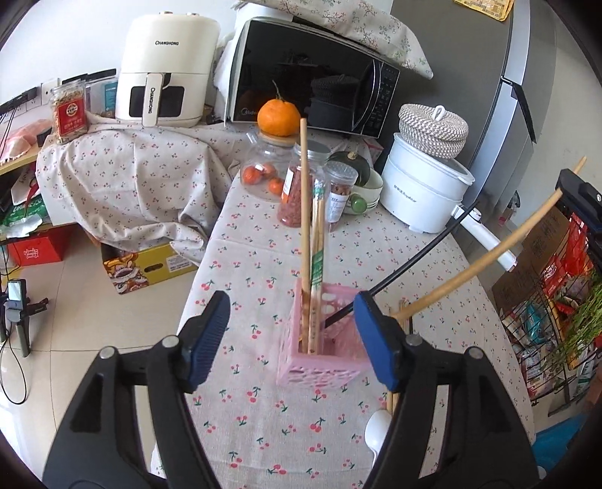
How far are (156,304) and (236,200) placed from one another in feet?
1.27

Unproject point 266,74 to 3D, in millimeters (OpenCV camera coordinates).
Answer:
(-51, -344, 402)

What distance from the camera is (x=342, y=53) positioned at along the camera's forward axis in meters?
0.41

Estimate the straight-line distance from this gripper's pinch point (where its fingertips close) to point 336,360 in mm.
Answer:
67

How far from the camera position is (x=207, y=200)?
53.2 cm

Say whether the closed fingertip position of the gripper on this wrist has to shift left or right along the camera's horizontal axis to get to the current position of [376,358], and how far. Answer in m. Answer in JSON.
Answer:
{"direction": "right", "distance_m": 0.035}

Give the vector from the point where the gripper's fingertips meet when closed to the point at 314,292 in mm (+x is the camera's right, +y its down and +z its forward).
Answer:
(21, 14, 64)

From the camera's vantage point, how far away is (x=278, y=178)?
0.44 m

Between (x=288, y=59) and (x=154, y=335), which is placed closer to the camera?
(x=288, y=59)

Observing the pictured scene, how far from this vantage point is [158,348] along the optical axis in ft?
0.22

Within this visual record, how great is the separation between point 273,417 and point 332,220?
0.32 metres

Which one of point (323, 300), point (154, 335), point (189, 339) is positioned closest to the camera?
point (189, 339)

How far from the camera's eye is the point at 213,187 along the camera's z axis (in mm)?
560

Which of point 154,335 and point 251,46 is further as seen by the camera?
point 154,335

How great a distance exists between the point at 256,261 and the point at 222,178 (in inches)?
11.67

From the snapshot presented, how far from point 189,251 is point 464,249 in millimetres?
1124

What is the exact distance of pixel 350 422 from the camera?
182mm

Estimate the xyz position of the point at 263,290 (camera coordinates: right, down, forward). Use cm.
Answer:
(-3.6, 7.2, 30.0)

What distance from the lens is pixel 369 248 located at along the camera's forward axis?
417 mm

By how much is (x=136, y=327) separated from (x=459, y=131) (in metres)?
0.88

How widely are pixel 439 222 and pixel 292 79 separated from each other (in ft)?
1.56

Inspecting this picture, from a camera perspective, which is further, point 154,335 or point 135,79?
point 154,335

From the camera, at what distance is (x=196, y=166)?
0.47 metres

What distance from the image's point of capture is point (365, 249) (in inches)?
16.26

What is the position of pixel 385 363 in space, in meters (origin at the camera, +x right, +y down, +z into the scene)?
(0.035, 0.047, 0.071)

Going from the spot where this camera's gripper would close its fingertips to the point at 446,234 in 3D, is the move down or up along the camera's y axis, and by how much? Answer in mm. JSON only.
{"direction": "up", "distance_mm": 36}

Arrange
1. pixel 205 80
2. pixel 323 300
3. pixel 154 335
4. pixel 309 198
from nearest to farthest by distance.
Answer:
1. pixel 309 198
2. pixel 323 300
3. pixel 205 80
4. pixel 154 335
